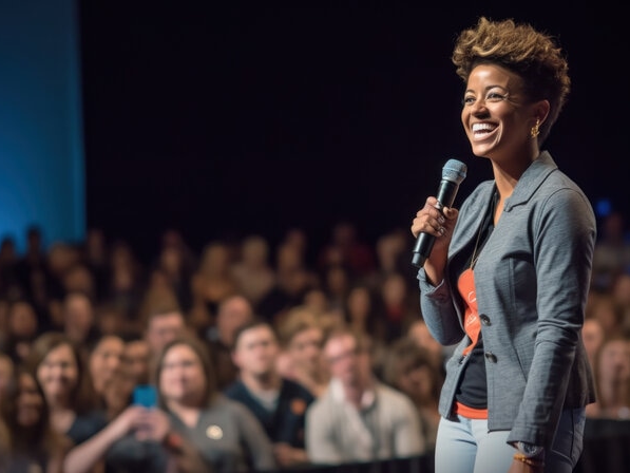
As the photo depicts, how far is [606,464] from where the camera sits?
7601mm

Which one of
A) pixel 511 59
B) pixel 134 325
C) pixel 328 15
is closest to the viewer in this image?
pixel 511 59

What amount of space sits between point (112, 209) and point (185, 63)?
180 centimetres

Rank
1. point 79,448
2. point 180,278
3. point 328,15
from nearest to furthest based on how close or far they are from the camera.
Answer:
point 79,448 → point 180,278 → point 328,15

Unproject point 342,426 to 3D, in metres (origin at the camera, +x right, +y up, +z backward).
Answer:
(0.12, -0.80, -9.36)

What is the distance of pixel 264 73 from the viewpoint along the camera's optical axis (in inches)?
953

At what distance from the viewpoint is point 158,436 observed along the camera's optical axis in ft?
26.5

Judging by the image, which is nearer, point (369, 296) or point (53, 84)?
point (369, 296)

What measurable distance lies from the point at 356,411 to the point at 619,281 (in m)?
4.80

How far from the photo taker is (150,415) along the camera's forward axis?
8.01 metres

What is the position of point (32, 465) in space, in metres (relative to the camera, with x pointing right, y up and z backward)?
(-1.03, -0.83, -8.04)

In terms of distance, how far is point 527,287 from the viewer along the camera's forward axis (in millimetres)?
3697

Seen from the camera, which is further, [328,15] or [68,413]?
[328,15]

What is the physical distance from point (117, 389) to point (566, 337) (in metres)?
5.87

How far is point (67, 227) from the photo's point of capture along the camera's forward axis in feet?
77.6

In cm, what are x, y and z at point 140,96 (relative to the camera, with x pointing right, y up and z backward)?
(-191, 153, -2432)

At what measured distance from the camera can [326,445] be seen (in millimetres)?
9304

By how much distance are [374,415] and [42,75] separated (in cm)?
1434

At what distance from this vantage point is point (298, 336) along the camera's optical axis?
417 inches

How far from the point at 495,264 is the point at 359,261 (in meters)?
15.0

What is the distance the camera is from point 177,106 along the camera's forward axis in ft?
80.4

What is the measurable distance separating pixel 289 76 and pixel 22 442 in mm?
16149

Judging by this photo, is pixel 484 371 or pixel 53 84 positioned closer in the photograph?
pixel 484 371
